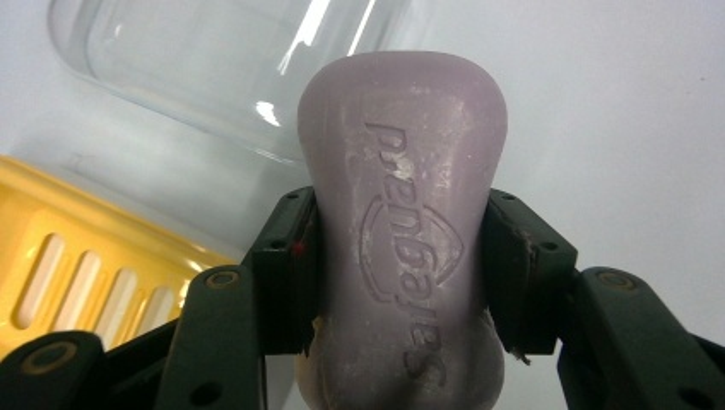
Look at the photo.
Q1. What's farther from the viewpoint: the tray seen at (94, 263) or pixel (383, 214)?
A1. tray seen at (94, 263)

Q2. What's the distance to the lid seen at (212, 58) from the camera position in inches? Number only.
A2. 6.3

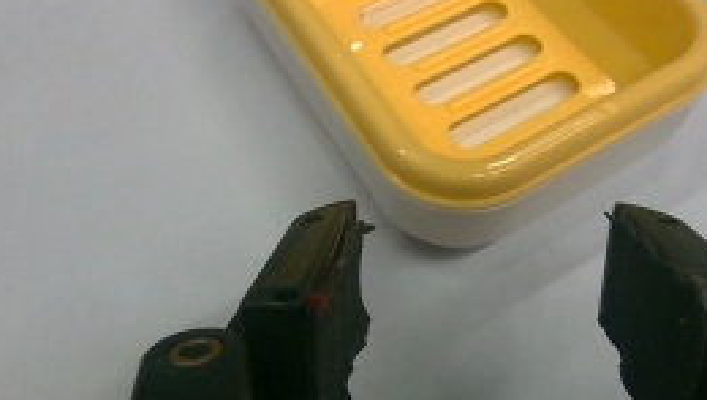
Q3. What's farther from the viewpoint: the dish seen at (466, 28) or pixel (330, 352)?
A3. dish seen at (466, 28)

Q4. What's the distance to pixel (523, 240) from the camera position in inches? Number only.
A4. 6.0

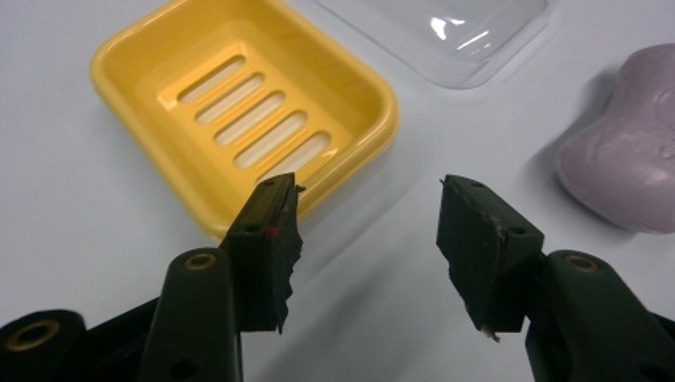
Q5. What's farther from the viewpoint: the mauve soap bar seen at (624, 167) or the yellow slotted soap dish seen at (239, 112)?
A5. yellow slotted soap dish

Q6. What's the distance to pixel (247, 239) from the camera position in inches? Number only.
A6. 2.9

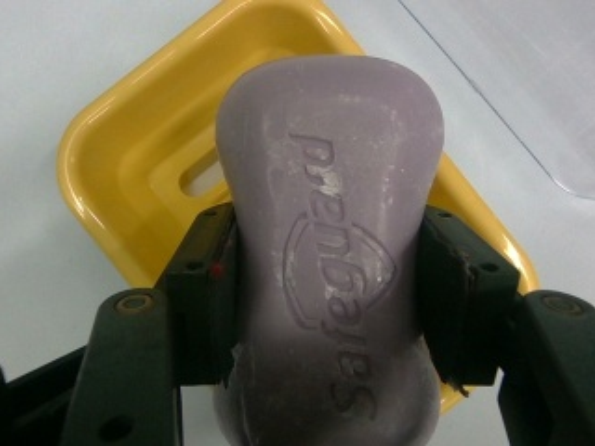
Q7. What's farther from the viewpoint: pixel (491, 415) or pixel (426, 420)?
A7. pixel (491, 415)

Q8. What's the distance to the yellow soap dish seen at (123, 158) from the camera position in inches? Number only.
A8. 5.0

